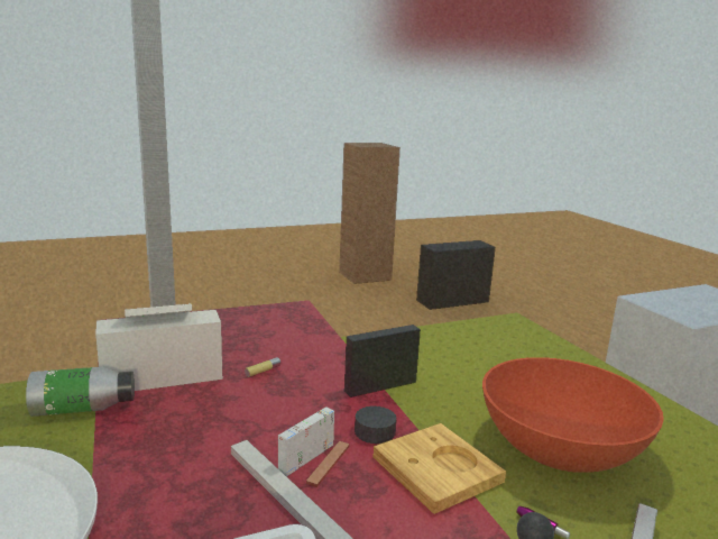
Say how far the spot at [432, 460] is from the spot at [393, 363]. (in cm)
15.1 centimetres
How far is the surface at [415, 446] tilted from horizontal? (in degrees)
0 deg
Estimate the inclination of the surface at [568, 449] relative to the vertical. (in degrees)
17 deg
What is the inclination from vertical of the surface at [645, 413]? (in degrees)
20 deg
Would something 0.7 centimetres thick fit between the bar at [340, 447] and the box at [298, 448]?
nope
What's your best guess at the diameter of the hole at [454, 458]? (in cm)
4.0 centimetres
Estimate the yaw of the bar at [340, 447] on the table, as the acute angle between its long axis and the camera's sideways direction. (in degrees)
66 deg
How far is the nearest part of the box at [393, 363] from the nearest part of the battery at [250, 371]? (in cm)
9.2 centimetres
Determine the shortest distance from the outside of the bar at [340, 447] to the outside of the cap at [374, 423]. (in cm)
1.6 centimetres
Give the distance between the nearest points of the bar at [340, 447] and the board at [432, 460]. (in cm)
2.6 centimetres
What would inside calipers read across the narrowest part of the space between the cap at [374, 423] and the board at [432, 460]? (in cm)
1.3 centimetres
